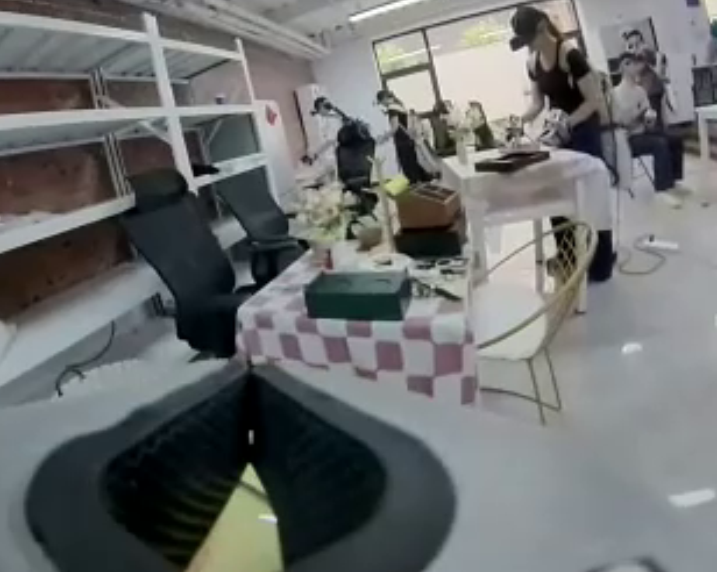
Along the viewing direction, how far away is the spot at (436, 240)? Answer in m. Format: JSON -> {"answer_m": 1.141}
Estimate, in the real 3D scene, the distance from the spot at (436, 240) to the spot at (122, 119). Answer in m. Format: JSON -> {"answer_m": 1.460}
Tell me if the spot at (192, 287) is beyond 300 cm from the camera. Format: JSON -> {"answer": false}
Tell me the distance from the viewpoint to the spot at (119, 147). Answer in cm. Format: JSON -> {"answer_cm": 182.0}
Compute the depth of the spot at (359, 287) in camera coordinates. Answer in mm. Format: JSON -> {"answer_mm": 925}
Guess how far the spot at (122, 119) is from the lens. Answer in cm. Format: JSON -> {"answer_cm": 125.4}
